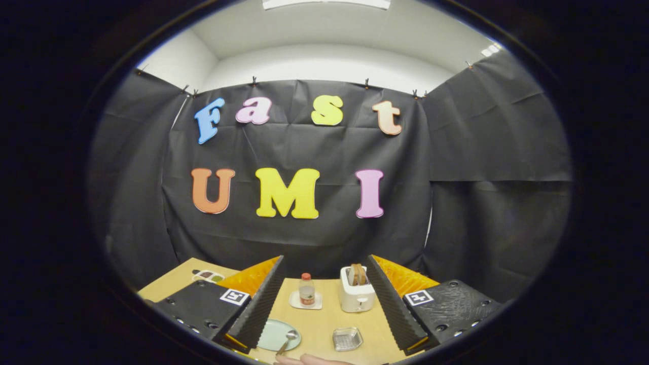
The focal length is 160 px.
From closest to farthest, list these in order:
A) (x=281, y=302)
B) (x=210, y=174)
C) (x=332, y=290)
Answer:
(x=281, y=302)
(x=332, y=290)
(x=210, y=174)

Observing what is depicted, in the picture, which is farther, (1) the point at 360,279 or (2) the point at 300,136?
(2) the point at 300,136

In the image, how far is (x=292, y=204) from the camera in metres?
0.862

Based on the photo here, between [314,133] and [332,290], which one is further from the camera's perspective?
[314,133]

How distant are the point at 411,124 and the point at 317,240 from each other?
99.6 centimetres

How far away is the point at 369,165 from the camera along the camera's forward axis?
0.908 meters

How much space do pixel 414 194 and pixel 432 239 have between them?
0.350 meters

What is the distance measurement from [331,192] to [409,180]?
0.477 meters

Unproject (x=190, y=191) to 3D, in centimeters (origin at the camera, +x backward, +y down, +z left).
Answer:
(-75.9, 4.1, 88.5)

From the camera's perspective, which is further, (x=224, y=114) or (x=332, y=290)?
(x=224, y=114)

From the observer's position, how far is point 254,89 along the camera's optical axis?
83.0cm

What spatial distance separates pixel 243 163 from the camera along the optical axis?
2.728 feet

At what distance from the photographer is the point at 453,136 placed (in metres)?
0.671

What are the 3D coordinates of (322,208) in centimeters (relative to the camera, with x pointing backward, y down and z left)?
(-87.6, 14.2, 3.5)

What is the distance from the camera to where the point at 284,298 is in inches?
20.81

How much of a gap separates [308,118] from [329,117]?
0.128 meters

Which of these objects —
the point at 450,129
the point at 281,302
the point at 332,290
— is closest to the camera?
the point at 281,302

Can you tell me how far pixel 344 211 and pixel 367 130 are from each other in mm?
565

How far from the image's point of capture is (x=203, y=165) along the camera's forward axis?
78.3 cm

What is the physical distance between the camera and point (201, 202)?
0.771 metres

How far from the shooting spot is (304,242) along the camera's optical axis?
2.759 ft

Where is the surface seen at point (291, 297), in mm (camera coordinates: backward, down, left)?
(-538, 567, 165)

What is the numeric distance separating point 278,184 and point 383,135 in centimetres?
70.0
